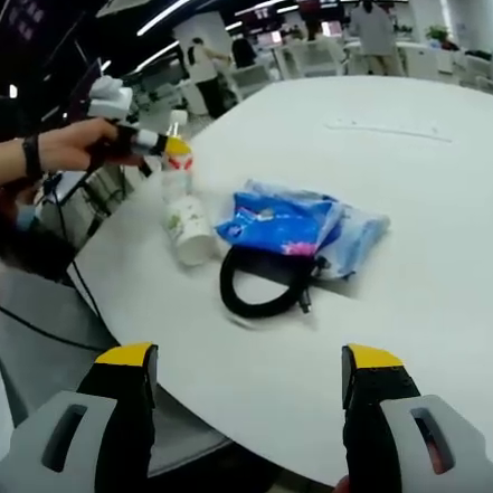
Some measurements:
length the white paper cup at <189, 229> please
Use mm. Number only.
97

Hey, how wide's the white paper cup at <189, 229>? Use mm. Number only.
54

